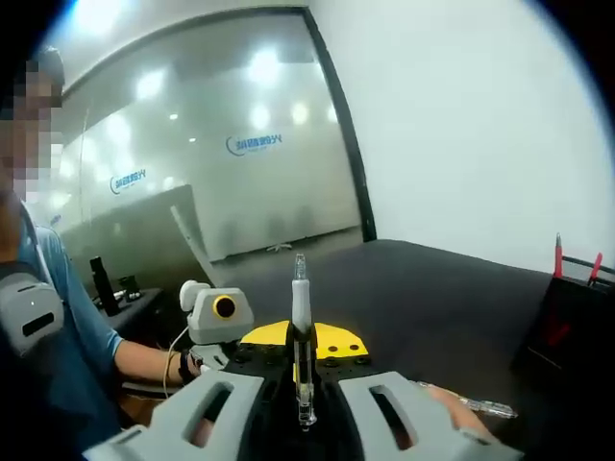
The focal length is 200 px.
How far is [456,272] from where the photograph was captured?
376 millimetres

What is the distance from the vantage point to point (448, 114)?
37.9 cm

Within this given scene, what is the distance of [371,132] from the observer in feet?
2.43

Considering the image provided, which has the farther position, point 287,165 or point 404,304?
point 287,165

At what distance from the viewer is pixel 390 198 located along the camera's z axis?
2.452 ft

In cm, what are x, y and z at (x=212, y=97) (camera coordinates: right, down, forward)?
(-42.3, -60.4, 72.3)

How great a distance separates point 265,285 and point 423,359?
0.49m

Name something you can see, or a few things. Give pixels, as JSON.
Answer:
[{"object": "pen", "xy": [302, 351]}, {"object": "holder", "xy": [573, 327]}]

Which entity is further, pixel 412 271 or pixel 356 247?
pixel 356 247

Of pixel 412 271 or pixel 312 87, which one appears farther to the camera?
pixel 312 87

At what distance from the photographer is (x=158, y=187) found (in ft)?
2.33

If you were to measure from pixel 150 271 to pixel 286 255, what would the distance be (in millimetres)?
653

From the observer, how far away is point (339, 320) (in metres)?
0.34

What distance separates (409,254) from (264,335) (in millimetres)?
611

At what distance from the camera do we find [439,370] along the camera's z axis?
16.0cm

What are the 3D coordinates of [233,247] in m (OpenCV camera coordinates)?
(-0.302, 0.075, 0.817)

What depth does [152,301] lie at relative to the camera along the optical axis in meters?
0.63

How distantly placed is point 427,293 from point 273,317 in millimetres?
321
